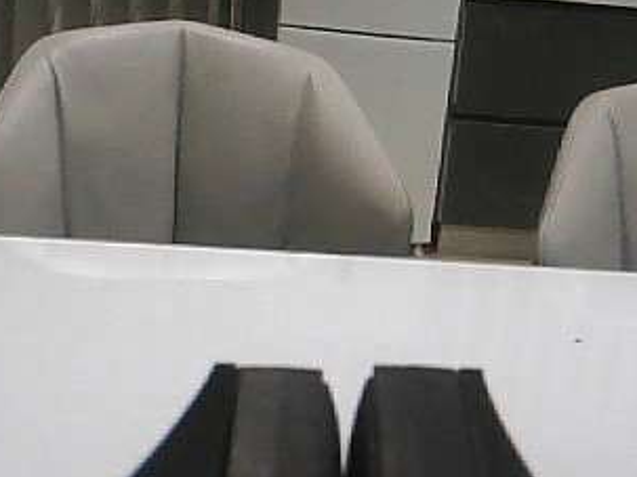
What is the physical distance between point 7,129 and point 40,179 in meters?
0.062

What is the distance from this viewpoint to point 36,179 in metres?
1.101

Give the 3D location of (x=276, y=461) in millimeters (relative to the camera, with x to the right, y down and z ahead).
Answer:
(-4, 21, 97)

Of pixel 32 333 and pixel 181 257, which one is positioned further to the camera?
pixel 181 257

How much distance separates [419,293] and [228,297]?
16.1 cm

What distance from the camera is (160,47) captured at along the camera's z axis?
1188 millimetres

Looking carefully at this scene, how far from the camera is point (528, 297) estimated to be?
34.41 inches

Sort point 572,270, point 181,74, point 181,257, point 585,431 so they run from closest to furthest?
point 585,431 → point 181,257 → point 572,270 → point 181,74

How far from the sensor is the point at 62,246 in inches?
35.35

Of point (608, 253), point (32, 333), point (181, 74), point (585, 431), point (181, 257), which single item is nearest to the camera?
point (585, 431)

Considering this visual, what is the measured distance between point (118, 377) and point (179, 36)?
2.094ft

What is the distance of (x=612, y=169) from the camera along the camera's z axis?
1118mm

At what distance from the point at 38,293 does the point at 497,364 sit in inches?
13.50

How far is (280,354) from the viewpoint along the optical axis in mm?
711

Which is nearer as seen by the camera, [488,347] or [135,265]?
[488,347]

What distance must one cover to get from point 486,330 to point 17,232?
1.751 ft

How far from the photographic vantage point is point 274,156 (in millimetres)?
1189

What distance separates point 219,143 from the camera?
1197 mm

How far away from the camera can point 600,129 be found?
44.46 inches

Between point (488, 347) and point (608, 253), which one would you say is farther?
point (608, 253)

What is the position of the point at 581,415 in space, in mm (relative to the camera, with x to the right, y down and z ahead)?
(166, 112, 653)

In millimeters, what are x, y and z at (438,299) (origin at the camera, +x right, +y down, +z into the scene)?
(99, 50, 848)

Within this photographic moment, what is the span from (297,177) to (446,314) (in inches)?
16.13
